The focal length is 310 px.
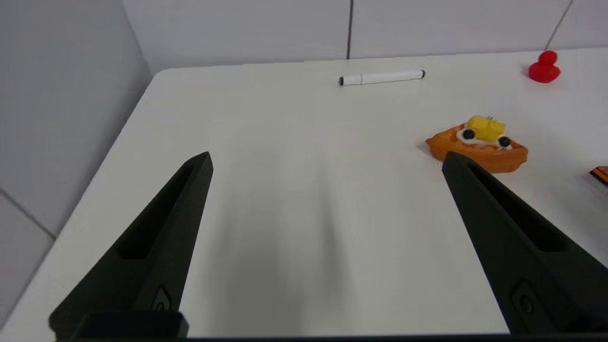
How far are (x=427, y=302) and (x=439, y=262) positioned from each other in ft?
0.143

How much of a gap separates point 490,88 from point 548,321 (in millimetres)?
545

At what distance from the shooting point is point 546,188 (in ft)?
1.174

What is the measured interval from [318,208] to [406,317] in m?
0.140

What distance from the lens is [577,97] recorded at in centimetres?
48.8

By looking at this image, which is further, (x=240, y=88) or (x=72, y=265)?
(x=240, y=88)

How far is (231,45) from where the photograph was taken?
0.583 metres

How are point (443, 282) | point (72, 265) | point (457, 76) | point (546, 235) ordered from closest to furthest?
point (546, 235) < point (443, 282) < point (72, 265) < point (457, 76)

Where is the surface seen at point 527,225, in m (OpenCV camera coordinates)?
(0.061, 0.014, 0.085)

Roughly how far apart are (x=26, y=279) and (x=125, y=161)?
0.171 meters

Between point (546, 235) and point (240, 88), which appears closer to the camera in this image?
point (546, 235)

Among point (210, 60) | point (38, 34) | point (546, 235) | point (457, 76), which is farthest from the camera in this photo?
point (210, 60)

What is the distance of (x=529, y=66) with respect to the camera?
1.753 feet

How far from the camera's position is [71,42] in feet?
1.263

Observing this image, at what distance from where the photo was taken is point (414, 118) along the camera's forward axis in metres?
0.462

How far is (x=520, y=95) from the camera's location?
19.55 inches

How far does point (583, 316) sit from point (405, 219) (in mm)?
277

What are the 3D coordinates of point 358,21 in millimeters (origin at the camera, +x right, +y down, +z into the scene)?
(92, -282, 558)

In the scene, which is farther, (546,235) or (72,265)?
(72,265)

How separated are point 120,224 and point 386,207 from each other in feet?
0.980

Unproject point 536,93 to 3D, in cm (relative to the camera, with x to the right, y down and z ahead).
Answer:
(37.5, -13.4, 50.0)

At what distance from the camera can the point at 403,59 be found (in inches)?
23.47

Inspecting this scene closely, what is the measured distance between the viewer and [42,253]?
1.031 feet
